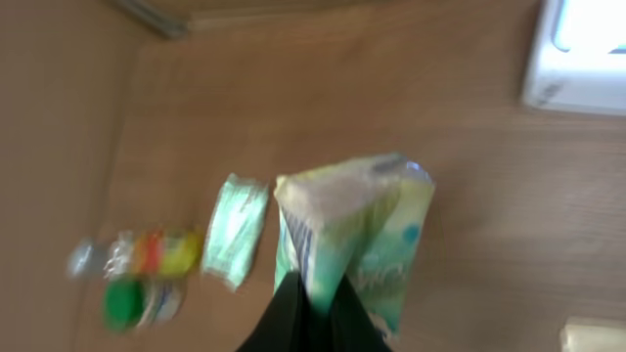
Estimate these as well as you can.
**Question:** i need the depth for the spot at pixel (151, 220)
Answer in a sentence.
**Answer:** The depth is 545 millimetres.

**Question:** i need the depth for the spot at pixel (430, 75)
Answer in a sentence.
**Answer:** The depth is 352 millimetres.

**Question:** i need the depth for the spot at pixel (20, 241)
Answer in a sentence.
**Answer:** The depth is 544 millimetres.

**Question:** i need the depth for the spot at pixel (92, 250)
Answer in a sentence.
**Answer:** The depth is 510 millimetres.

